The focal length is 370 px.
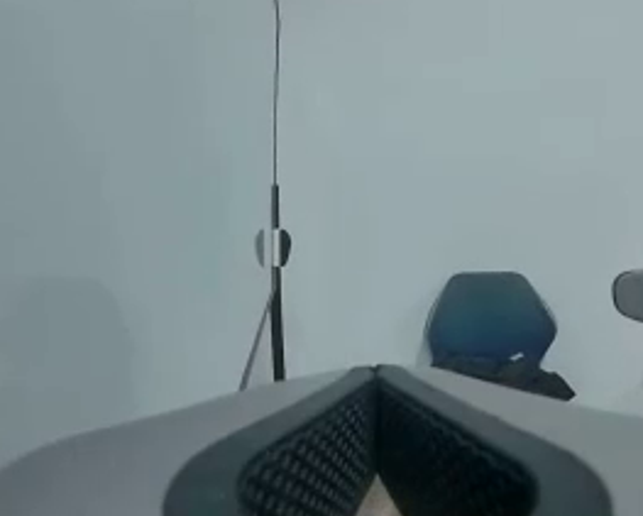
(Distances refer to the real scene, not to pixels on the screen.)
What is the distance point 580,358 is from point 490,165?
875 mm

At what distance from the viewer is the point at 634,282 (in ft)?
0.482

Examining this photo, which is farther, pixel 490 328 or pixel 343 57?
pixel 343 57

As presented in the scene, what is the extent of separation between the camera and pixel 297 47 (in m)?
1.487

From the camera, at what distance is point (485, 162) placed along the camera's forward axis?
1294 mm

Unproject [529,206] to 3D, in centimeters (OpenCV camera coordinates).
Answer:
(79.1, -17.9, 126.1)

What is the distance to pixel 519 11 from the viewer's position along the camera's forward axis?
3.736ft

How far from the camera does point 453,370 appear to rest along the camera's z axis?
1.176 m

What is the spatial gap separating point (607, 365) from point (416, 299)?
0.846 metres

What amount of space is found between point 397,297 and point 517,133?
0.816 m

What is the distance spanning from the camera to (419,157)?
54.37 inches

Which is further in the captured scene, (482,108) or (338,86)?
(338,86)

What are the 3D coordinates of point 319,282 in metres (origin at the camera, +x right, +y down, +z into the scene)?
(-0.012, 0.105, 1.598)

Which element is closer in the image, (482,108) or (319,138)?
(482,108)

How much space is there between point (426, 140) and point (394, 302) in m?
0.670

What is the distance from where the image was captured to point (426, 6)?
4.158 ft

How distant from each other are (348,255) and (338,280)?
114 mm

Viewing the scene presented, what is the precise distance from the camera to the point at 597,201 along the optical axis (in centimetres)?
116.3

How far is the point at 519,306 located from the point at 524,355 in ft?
0.586

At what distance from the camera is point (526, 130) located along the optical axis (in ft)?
3.995

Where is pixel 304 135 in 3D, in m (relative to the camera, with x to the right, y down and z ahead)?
(-0.082, -0.520, 1.529)
